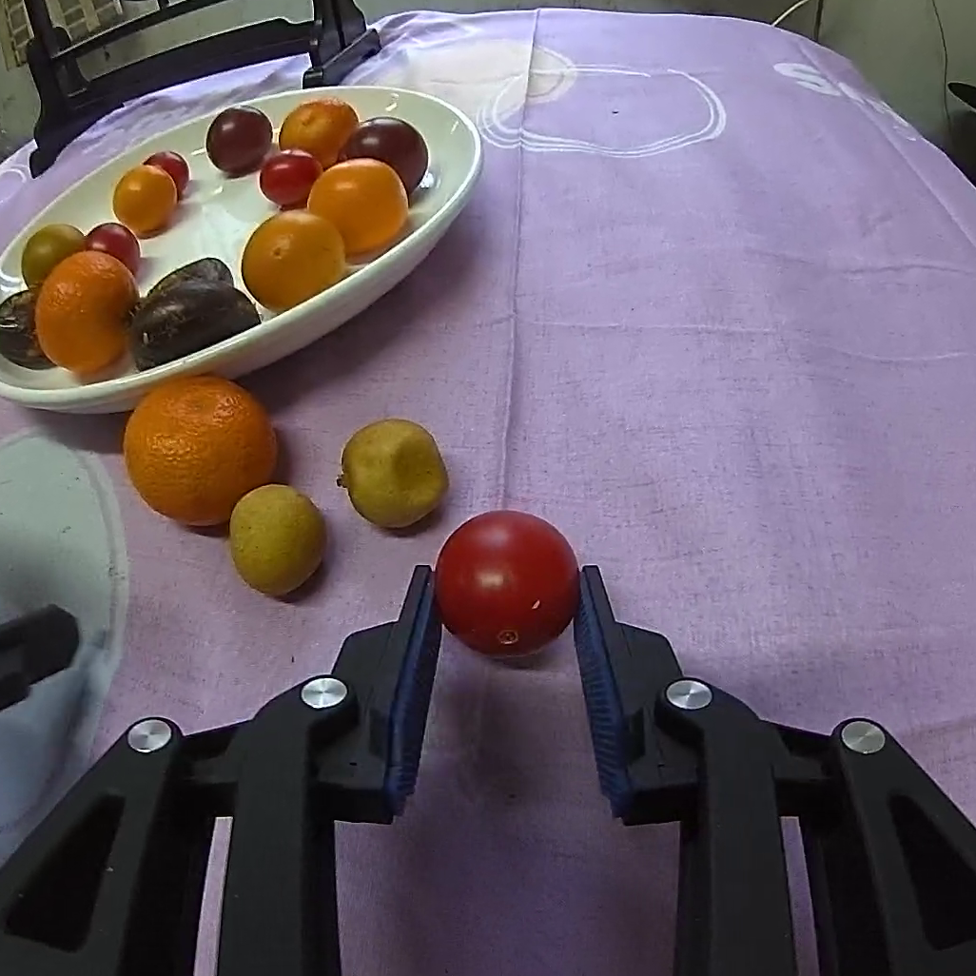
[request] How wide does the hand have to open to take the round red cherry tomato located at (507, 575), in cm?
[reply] around 2.8 cm
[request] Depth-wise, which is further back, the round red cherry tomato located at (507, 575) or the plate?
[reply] the plate
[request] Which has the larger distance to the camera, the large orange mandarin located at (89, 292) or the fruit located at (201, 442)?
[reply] the large orange mandarin
